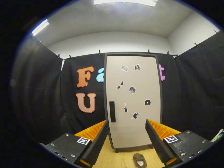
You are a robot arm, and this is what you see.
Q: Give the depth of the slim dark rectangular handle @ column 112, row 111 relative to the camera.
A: The depth at the slim dark rectangular handle @ column 112, row 111 is 43 centimetres.
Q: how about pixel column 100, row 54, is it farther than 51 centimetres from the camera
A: yes
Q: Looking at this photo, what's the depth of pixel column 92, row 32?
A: The photo places pixel column 92, row 32 at a depth of 162 centimetres.
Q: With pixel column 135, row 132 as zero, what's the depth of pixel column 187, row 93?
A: Pixel column 187, row 93 is farther from the camera than pixel column 135, row 132 by 29 centimetres.
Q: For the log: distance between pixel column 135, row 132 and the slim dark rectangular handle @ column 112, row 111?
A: Straight-line distance, pixel column 135, row 132 to the slim dark rectangular handle @ column 112, row 111: 23 centimetres.
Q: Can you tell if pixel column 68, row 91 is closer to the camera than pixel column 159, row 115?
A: no
